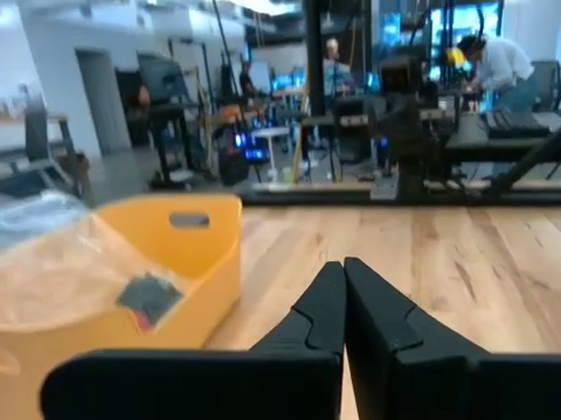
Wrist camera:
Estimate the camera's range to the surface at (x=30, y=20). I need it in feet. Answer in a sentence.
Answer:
In this image, the depth of the surface at (x=30, y=20) is roughly 14.3 feet.
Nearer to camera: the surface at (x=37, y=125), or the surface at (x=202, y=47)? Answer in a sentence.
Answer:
When the surface at (x=37, y=125) and the surface at (x=202, y=47) are compared by distance to the camera, the closer is the surface at (x=37, y=125).
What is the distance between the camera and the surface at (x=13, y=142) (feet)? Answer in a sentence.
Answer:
Seen from the camera, the surface at (x=13, y=142) lies at a depth of 12.9 feet.
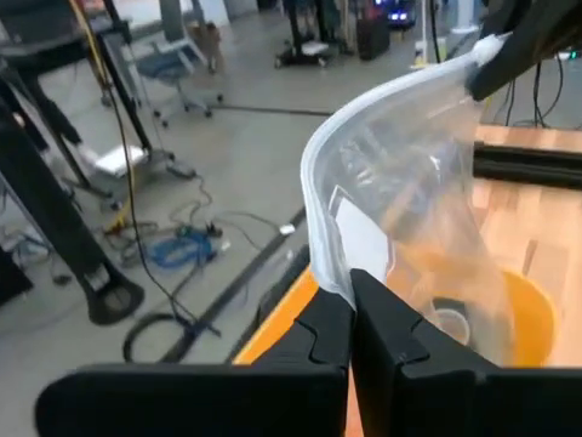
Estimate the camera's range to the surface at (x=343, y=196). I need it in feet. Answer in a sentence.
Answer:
In this image, the depth of the surface at (x=343, y=196) is roughly 0.4 feet.
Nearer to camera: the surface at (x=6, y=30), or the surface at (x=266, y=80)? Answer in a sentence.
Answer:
When the surface at (x=6, y=30) and the surface at (x=266, y=80) are compared by distance to the camera, the closer is the surface at (x=6, y=30).
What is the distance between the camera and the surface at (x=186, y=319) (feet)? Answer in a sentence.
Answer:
Seen from the camera, the surface at (x=186, y=319) lies at a depth of 5.5 feet.
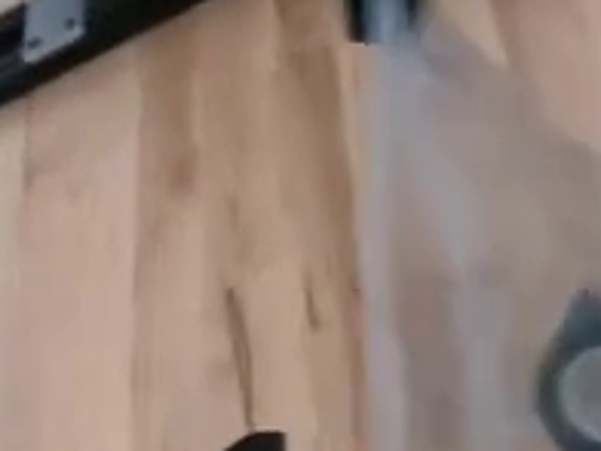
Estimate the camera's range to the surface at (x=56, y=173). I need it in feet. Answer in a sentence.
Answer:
In this image, the depth of the surface at (x=56, y=173) is roughly 2.1 feet.
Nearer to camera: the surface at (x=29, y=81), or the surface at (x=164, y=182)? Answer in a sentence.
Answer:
When the surface at (x=29, y=81) and the surface at (x=164, y=182) are compared by distance to the camera, the closer is the surface at (x=164, y=182).
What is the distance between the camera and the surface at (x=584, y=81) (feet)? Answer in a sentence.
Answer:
Seen from the camera, the surface at (x=584, y=81) lies at a depth of 1.6 feet.
